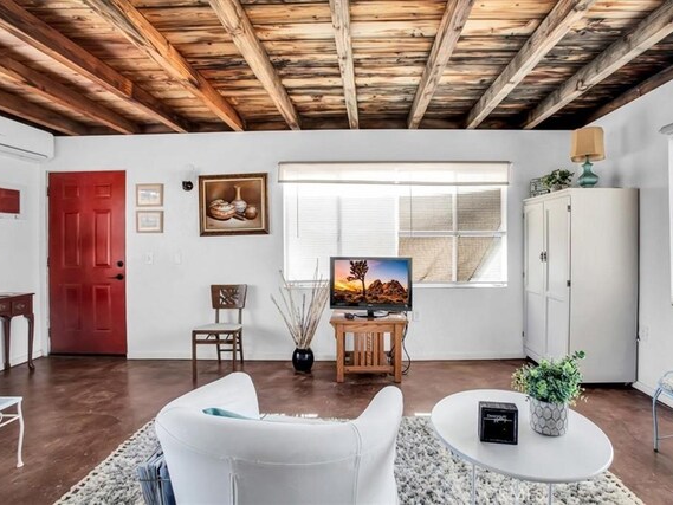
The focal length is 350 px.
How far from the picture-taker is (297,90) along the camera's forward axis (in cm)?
313

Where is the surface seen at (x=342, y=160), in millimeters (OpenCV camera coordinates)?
(68, -988, 3793)

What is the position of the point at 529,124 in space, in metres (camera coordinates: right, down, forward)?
(1.99, -1.31, 3.57)

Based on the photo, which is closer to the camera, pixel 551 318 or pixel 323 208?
pixel 551 318

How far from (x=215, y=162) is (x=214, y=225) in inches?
26.9

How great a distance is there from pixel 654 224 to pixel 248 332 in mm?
3820

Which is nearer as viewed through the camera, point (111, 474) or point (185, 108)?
point (111, 474)

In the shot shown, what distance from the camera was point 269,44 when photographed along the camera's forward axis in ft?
7.90

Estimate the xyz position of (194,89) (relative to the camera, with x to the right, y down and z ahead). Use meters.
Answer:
(-1.08, -1.25, 2.75)

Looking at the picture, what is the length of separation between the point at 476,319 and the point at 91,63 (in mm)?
3987

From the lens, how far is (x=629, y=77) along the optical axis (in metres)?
2.84

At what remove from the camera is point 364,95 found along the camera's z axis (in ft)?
10.6

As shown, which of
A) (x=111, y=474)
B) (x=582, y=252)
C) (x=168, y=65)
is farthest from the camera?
(x=582, y=252)

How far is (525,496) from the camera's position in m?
1.69

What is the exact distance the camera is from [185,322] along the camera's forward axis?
12.9ft

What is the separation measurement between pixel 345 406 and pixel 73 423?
190cm

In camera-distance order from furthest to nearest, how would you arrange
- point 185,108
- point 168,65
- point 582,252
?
point 185,108 > point 582,252 > point 168,65

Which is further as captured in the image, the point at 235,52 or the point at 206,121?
the point at 206,121

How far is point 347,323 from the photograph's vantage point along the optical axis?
3.15 meters

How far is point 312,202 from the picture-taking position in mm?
3822

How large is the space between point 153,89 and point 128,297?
221 centimetres

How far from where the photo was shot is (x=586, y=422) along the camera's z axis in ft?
4.94

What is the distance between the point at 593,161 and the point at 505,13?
6.42 ft
